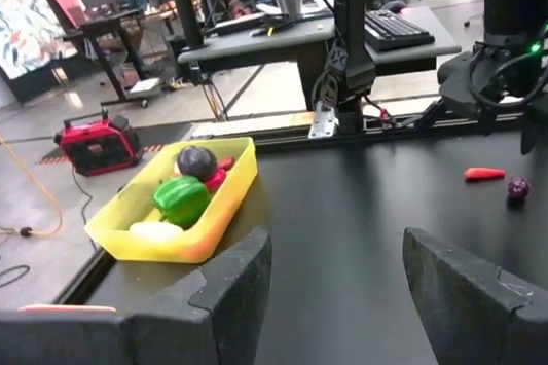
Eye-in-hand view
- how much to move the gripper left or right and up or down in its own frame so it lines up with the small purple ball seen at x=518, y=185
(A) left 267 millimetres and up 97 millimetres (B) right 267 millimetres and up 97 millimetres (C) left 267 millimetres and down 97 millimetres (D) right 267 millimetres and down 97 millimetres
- D
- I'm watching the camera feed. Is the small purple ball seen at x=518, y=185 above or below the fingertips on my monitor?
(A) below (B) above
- B
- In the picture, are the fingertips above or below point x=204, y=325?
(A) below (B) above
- B
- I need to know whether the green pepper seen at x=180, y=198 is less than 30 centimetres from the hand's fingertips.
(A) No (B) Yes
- A
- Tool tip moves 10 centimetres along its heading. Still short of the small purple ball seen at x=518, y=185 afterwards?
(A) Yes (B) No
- A
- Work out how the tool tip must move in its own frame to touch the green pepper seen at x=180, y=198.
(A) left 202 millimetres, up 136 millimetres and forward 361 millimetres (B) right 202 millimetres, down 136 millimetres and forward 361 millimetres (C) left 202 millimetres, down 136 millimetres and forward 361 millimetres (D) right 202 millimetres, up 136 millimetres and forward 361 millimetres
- C
